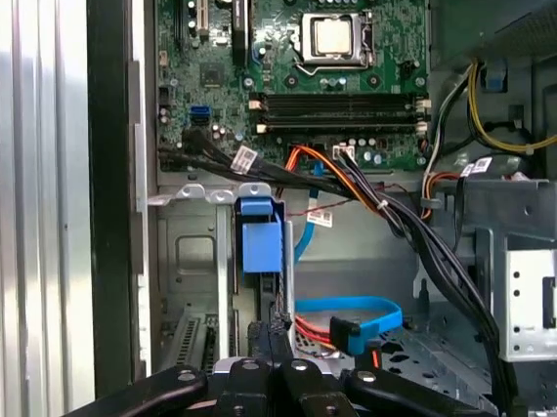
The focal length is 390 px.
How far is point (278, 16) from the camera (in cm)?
34.7
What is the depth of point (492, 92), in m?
0.36
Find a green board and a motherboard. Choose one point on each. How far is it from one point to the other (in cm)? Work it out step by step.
Green board: pixel (199, 75), depth ~ 34.2 cm
Motherboard: pixel (290, 46), depth ~ 34.7 cm
Offset in the image plane ~ 8.6 cm
Depth offset = 34.7 - 34.2 = 0.5 cm
Distance = sqrt(offset in the image plane**2 + depth offset**2) = sqrt(8.6**2 + 0.5**2) = 8.6 cm
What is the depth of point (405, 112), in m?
0.34
